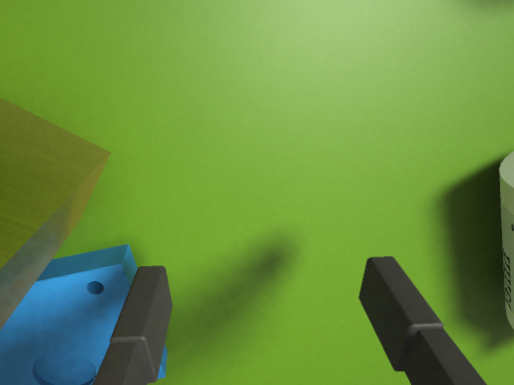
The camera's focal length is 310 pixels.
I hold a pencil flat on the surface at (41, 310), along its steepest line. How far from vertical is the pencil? 90 degrees
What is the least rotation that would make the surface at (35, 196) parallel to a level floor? 90 degrees
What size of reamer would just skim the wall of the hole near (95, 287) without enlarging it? 0.007 metres
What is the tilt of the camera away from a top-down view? 24 degrees
